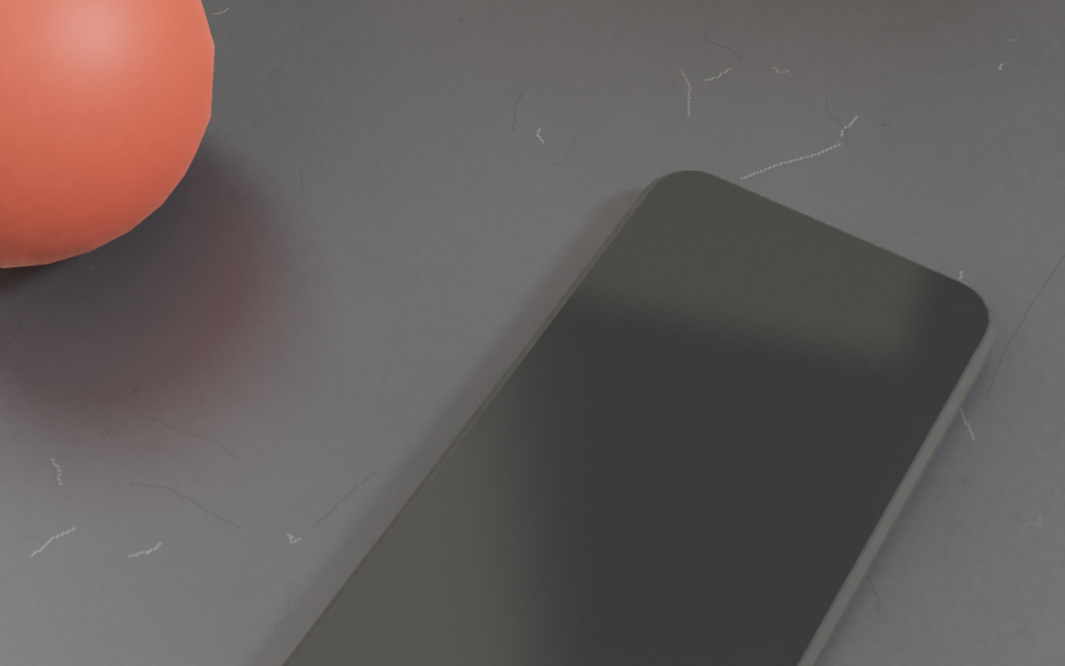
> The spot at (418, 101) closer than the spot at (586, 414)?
no
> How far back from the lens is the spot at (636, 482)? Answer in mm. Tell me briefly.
The depth at the spot at (636, 482) is 268 mm.
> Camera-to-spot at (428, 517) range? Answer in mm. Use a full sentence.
The spot at (428, 517) appears at a camera distance of 266 mm.
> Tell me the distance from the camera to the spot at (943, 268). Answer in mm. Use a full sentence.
The image puts the spot at (943, 268) at a depth of 302 mm.
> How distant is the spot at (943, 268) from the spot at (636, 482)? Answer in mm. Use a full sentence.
The actual distance between the spot at (636, 482) and the spot at (943, 268) is close to 81 mm.
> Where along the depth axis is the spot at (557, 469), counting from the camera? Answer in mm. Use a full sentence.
The distance between the lens and the spot at (557, 469) is 270 mm.
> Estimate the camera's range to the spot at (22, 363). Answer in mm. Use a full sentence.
Judging by eye, the spot at (22, 363) is 299 mm from the camera.
